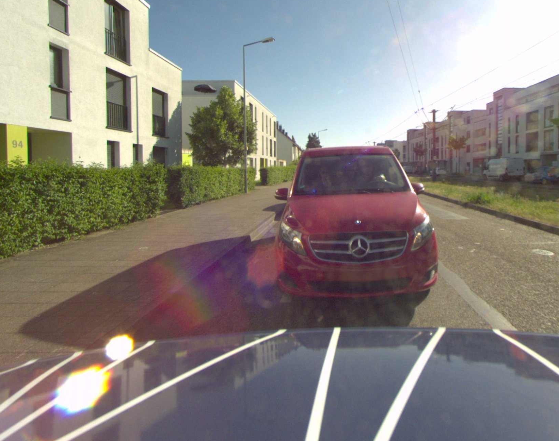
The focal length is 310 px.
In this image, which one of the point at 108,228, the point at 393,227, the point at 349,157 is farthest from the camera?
the point at 108,228

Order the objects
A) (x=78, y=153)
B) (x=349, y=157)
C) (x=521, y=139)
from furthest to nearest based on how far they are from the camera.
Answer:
1. (x=521, y=139)
2. (x=78, y=153)
3. (x=349, y=157)

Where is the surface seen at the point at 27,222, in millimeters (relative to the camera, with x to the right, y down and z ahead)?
(-4128, -52, 6235)

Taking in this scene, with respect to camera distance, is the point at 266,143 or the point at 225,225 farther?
the point at 266,143

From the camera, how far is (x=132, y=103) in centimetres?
1425

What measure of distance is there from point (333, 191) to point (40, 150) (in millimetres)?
11058

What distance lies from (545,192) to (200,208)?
1917 cm

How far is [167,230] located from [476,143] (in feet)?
198

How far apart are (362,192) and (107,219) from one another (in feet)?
19.8

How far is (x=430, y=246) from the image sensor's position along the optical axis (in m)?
3.17

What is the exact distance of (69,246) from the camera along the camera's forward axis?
7417 mm

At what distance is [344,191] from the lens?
6.75 metres

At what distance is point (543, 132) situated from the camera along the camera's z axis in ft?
101

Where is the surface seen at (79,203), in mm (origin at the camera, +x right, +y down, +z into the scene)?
(-3833, -417, 7070)

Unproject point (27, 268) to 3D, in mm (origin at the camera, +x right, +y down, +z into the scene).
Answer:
(-3799, 671, 5860)

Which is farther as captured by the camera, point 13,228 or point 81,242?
point 81,242

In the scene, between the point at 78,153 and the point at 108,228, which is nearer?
the point at 108,228

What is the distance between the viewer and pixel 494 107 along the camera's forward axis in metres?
40.8

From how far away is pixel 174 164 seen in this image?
708 inches

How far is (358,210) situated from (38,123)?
1082 centimetres

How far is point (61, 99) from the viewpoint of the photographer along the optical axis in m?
11.1

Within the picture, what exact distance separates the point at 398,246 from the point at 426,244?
1.66 feet

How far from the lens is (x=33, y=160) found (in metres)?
11.8
